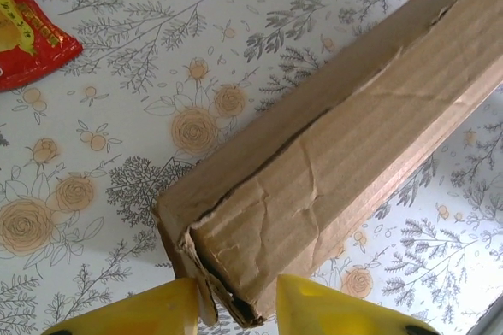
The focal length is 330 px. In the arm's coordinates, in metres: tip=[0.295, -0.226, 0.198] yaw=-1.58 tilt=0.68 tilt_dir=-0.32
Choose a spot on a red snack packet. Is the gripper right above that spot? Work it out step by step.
Red snack packet: at (9, 45)
Spot straight below the gripper: (183, 255)
Offset right in the image ≈ -0.131 m
Offset up in the image ≈ 0.154 m
Image right, in the arm's axes = (cos(yaw), sin(yaw)) = (cos(-1.58), sin(-1.58)) = (-0.009, -1.000)
Image up, in the arm's axes = (-sin(yaw), cos(yaw)) = (1.000, -0.009)
Move = offset right × image right + offset up × image up = -0.131 × (-0.009, -1.000) + 0.154 × (1.000, -0.009) = (0.155, 0.130) m
Goal = tip + move = (0.295, -0.226) + (0.155, 0.130) = (0.450, -0.096) m
Distance to move = √(0.155² + 0.130²) = 0.202 m
Lined up (within 0.02 m)? 0.202 ≥ 0.02, so no
